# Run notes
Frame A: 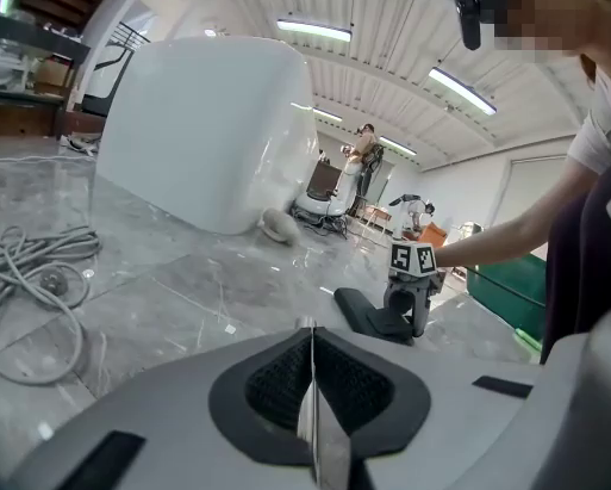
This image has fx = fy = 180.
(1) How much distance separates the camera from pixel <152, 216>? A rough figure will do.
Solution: About 0.41 meters.
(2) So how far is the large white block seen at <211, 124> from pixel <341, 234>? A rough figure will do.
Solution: About 1.09 meters.
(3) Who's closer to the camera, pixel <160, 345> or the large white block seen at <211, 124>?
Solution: Pixel <160, 345>.
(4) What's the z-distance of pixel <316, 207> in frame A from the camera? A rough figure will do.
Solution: About 1.22 meters.
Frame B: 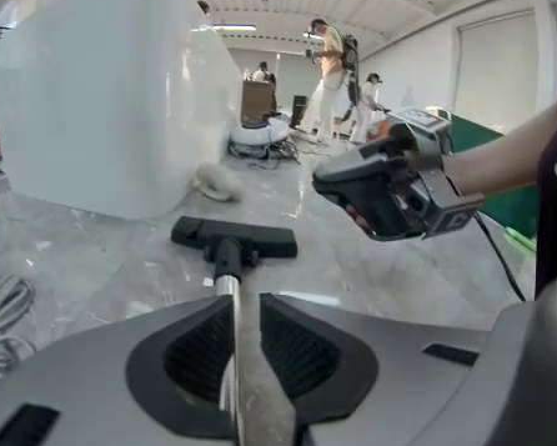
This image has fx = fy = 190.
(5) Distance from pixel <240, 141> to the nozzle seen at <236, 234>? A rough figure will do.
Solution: About 0.86 meters.
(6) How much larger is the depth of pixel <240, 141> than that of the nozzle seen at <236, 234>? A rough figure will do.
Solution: About 0.69 meters.
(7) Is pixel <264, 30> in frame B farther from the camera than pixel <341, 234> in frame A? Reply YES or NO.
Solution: YES.
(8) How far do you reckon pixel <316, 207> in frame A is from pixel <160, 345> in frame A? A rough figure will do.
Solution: About 1.14 meters.
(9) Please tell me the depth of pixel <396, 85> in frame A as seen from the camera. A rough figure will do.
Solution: About 2.38 meters.
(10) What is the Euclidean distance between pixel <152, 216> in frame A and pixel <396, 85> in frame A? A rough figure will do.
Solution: About 4.01 meters.
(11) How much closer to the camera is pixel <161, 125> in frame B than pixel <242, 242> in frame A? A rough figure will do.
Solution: 0.19 meters.
